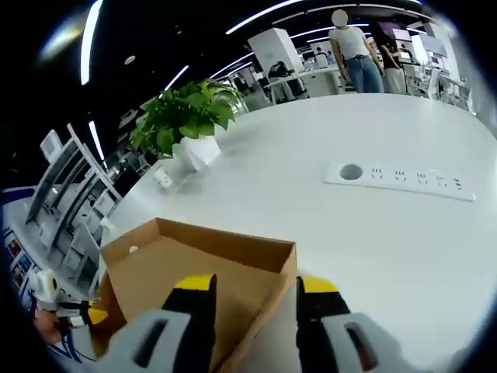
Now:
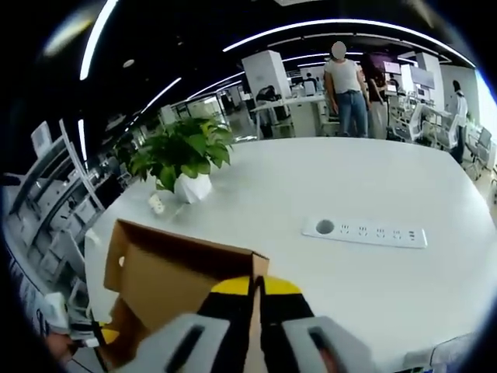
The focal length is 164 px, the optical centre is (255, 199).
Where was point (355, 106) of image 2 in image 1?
[366, 70]
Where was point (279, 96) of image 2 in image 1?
[292, 71]
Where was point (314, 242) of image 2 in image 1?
[340, 189]
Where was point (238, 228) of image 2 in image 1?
[245, 184]
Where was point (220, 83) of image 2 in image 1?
[231, 66]
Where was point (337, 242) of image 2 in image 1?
[368, 189]
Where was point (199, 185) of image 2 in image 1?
[206, 149]
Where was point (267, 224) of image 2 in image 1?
[278, 176]
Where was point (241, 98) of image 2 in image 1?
[254, 79]
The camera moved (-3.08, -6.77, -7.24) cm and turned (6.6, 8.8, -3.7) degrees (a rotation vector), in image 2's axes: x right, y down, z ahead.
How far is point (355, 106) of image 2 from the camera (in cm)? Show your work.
In image 1: (366, 70)
Lens distortion: too large to triangulate
Depth by eye ~ 145.1 cm
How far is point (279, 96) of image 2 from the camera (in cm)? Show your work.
In image 1: (292, 71)
Lens distortion: too large to triangulate
Depth by eye ~ 433.2 cm
